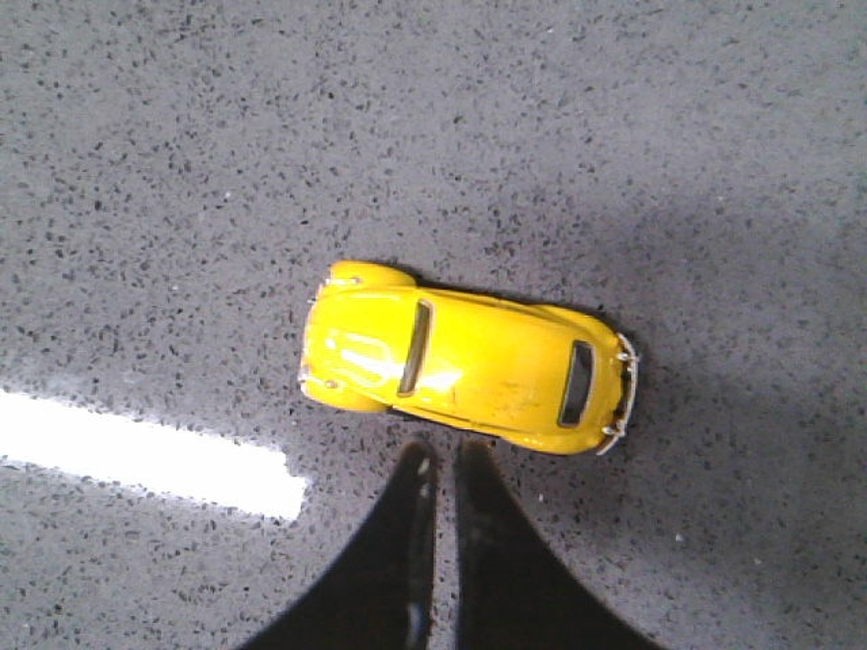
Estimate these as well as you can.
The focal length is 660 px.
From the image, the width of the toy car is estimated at 4.2cm.
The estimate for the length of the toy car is 11.2cm.
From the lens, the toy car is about 19.7cm away.
